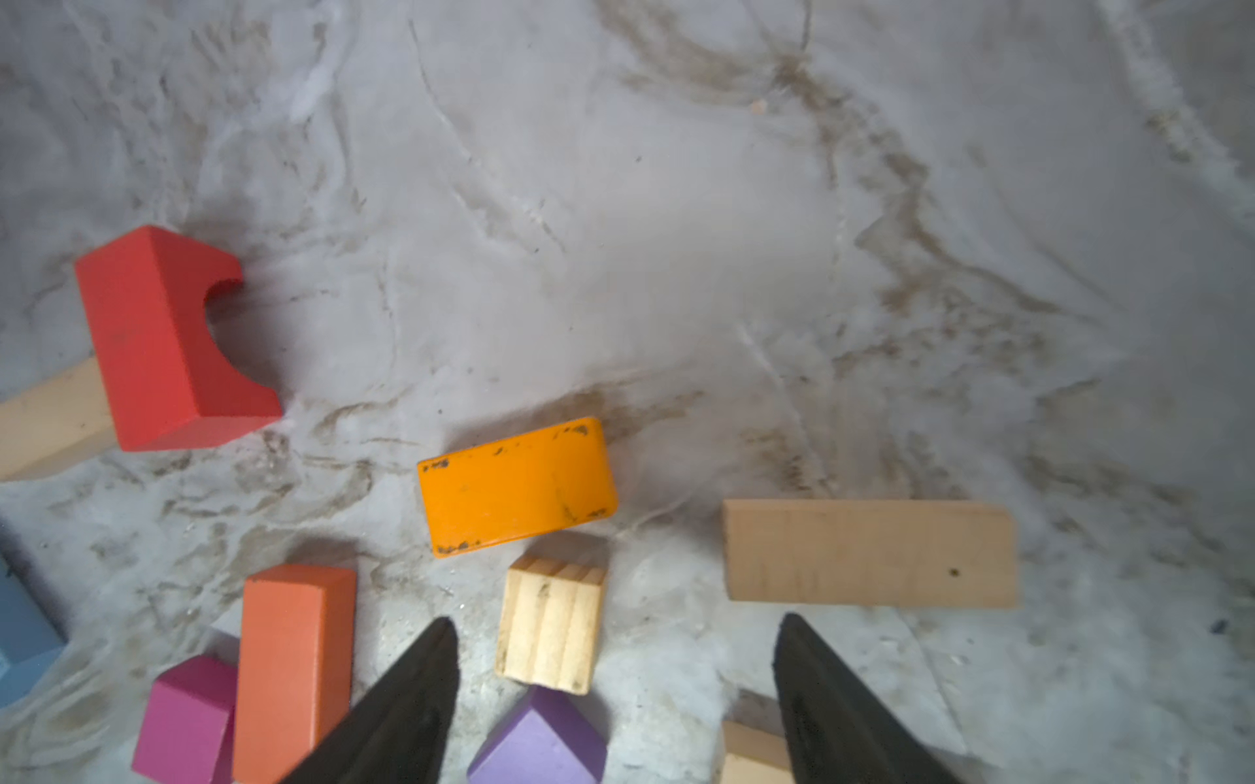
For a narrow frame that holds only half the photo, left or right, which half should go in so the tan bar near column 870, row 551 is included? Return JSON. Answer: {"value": "right"}
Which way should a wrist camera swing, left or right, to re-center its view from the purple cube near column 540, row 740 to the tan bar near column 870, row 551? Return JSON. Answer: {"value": "right"}
